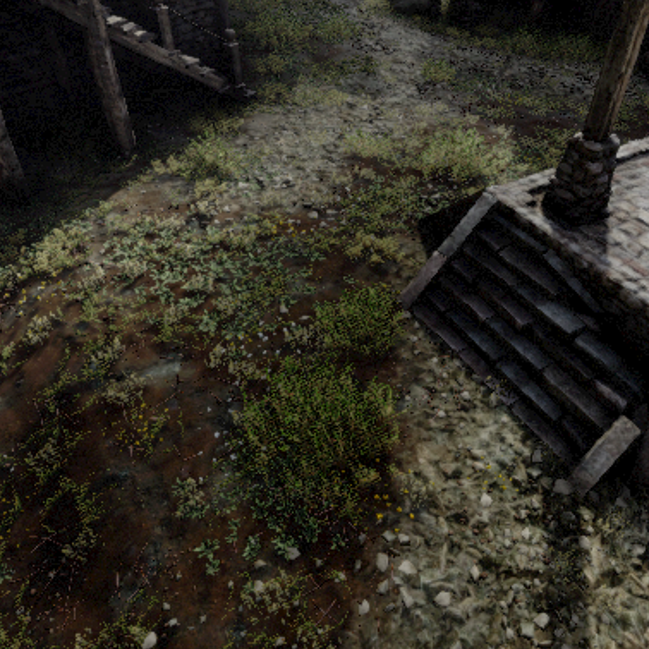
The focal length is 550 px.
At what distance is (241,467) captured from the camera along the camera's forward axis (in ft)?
22.9

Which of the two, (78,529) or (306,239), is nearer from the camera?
(78,529)

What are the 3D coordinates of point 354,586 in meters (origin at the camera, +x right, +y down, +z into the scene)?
(0.36, 2.62, 5.98)

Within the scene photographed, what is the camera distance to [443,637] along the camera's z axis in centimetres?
560

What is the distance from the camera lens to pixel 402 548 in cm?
620

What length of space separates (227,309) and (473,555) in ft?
16.3

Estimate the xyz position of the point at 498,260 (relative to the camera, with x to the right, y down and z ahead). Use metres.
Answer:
(2.66, -0.99, 8.01)

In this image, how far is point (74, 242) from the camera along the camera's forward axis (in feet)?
33.3

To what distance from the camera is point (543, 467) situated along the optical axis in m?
6.76

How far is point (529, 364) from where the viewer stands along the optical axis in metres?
7.33

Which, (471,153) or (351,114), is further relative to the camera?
(351,114)

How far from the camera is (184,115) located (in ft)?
45.2

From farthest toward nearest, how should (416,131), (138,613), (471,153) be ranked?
(416,131) > (471,153) > (138,613)

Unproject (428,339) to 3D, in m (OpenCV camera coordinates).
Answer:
(1.61, 0.19, 8.31)

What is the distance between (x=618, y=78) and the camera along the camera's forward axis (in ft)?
20.9

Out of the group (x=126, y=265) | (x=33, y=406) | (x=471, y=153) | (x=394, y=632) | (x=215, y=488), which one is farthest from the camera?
(x=471, y=153)

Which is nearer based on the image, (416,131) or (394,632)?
(394,632)

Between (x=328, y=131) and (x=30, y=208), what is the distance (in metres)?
6.55

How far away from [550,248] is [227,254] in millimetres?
5372

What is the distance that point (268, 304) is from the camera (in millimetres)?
8930

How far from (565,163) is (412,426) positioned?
4.39 metres

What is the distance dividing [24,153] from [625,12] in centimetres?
1196

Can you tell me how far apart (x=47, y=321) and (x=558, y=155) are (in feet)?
35.9
